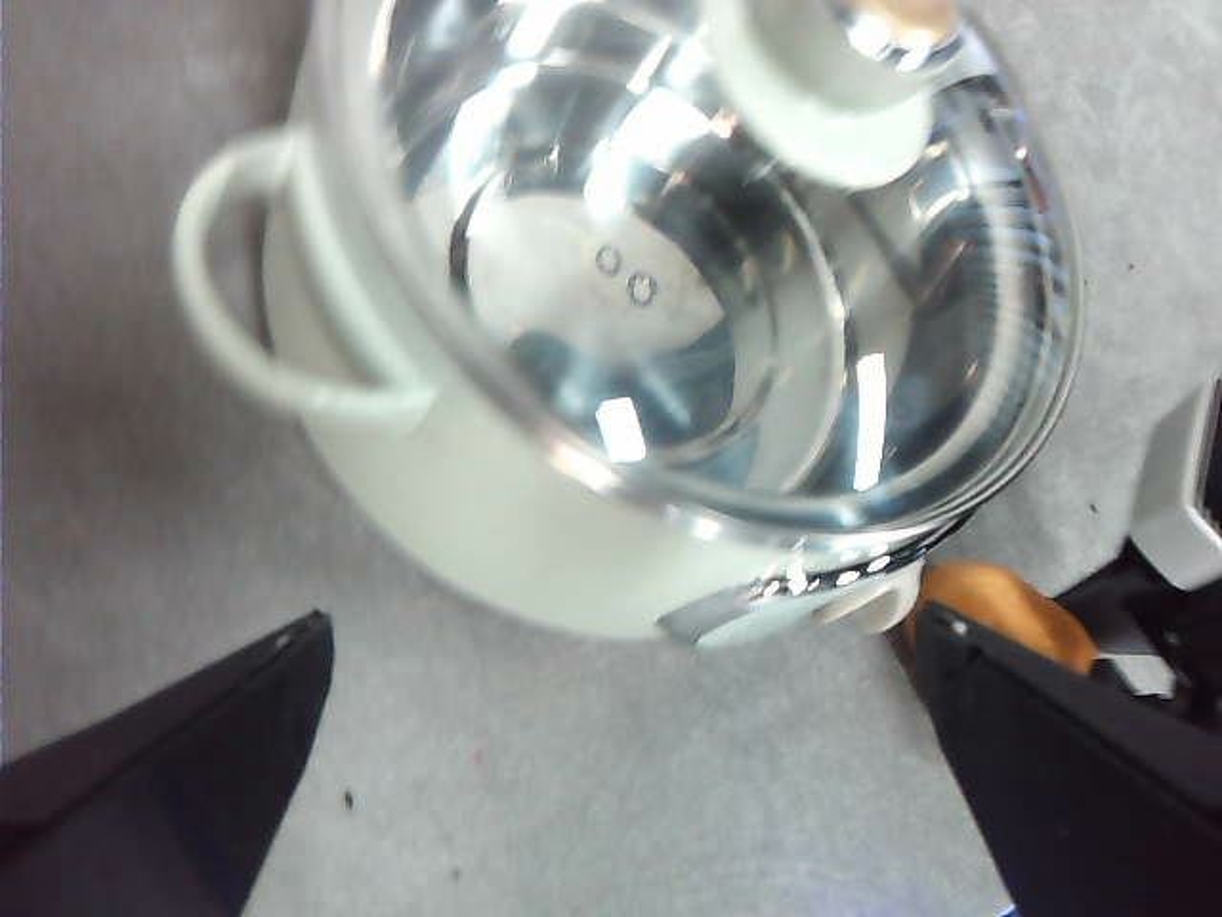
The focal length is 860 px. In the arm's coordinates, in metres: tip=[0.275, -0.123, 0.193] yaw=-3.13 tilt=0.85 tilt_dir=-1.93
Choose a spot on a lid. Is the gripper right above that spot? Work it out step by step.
Lid: pixel (728, 247)
Where the gripper would land: (415, 751)
Offset right in the picture ≈ 0.108 m
Offset up in the picture ≈ 0.207 m
Picture right, in the arm's axes = (cos(yaw), sin(yaw)) = (cos(-3.13), sin(-3.13)) = (-1.000, -0.012)
Picture up, in the arm's axes = (-sin(yaw), cos(yaw)) = (0.012, -1.000)
Move = offset right × picture right + offset up × picture up = 0.108 × (-1.000, -0.012) + 0.207 × (0.012, -1.000) = (-0.106, -0.208) m
New position = tip + move = (0.275, -0.123) + (-0.106, -0.208) = (0.169, -0.331) m
Distance to move = √((-0.106)² + (-0.208)²) = 0.233 m
Lined up (within 0.02 m)? 0.233 ≥ 0.02, so no
